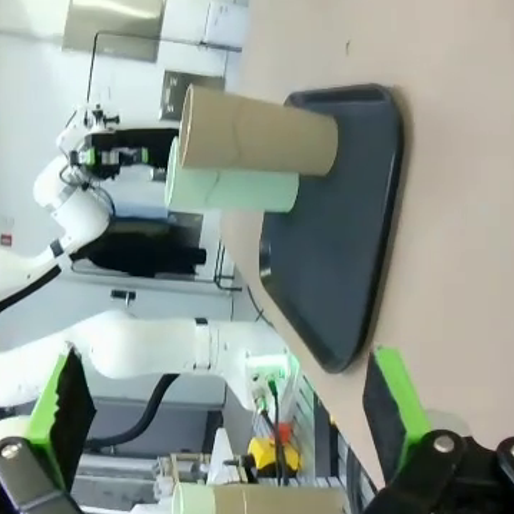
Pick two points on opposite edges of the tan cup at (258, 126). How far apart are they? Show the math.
Physical size ≈ 6.8 cm
Edges: (257, 170), (260, 103)
Size in the image = √((260 - 257)² + (170 - 103)²) = 67 px
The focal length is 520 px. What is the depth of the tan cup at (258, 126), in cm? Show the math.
Depth = focal length · physical size / size in the image = 520 · 6.8 / 67 = 52.8 cm
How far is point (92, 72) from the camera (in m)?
4.037
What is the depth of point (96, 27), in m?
3.985
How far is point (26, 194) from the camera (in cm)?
409.8
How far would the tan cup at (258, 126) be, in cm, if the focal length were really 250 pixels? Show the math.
Depth = focal length · physical size / size in the image = 250 · 6.8 / 67 = 25.4 cm
